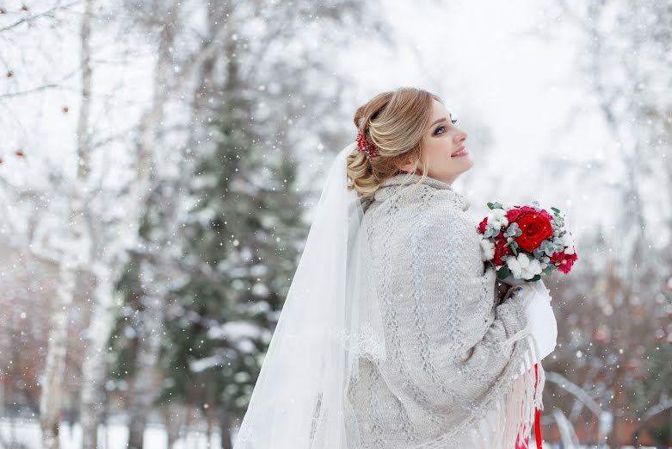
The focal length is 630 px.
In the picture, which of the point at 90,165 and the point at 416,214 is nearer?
the point at 416,214

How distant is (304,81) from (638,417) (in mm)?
3590

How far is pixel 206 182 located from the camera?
5777 millimetres

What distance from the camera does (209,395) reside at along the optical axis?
568 centimetres

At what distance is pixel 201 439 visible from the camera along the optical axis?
238 inches

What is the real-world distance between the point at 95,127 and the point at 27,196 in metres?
0.62

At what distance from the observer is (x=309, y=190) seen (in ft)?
18.5

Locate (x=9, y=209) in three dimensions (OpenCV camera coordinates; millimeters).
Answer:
(-2111, -95, 4152)

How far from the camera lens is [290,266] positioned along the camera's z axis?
580 cm

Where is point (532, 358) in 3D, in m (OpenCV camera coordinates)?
(0.46, 0.31, 1.47)

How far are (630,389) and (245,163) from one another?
3665mm

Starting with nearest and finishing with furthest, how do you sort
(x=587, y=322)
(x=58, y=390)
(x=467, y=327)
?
(x=467, y=327) → (x=58, y=390) → (x=587, y=322)

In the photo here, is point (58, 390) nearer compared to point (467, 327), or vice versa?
point (467, 327)

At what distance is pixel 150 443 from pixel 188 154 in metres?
2.72

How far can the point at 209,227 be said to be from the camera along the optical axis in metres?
5.84

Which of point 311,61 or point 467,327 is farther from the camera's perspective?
point 311,61

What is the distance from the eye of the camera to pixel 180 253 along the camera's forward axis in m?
5.70

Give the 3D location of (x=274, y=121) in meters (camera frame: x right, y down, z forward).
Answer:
(-0.52, -0.87, 5.42)

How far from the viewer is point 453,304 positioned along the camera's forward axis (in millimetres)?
1495

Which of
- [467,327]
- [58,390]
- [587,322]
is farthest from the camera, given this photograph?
[587,322]

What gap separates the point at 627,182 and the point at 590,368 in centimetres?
152

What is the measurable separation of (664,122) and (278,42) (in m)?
2.94

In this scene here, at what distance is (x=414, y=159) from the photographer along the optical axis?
5.80ft
